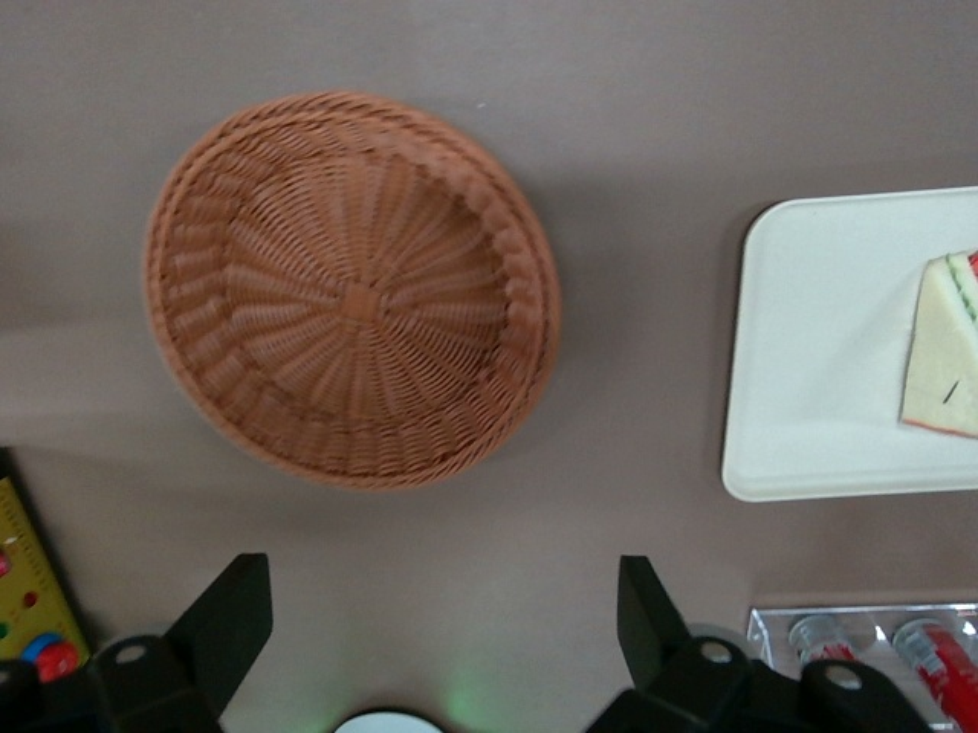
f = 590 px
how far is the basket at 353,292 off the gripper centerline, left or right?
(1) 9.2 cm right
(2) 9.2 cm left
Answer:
2
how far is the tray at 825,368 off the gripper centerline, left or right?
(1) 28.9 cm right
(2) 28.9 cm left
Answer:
1
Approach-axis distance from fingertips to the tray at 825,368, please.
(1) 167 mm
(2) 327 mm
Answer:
2
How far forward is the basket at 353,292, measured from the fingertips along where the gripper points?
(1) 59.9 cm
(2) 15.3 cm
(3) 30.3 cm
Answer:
3
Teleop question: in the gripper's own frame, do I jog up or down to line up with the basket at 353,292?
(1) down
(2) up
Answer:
2
